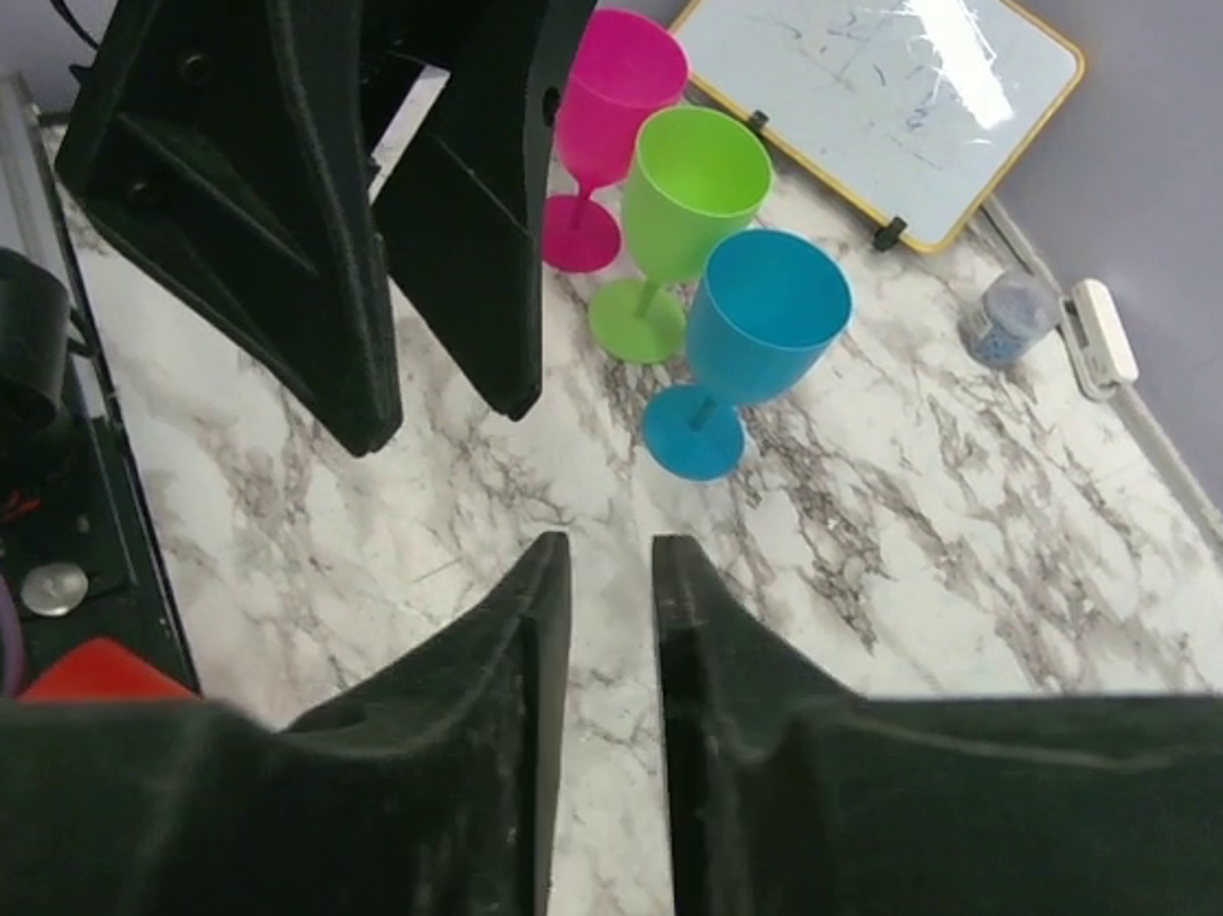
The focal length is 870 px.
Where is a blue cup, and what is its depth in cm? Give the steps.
Position in the image: (771, 304)
Opposite edges: (689, 316), (785, 392)
Span in pixels = sqrt((785 - 689)^2 + (392 - 316)^2) = 122 px
True span: about 7.0 cm
Depth = focal length * true span / span in pixels = 870 * 7.0 / 122 = 49.9 cm
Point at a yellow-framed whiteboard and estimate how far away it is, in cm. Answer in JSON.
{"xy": [894, 73], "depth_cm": 71.8}
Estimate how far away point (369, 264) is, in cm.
17.0
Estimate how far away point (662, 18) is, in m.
0.811
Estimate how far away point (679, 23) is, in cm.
73.5
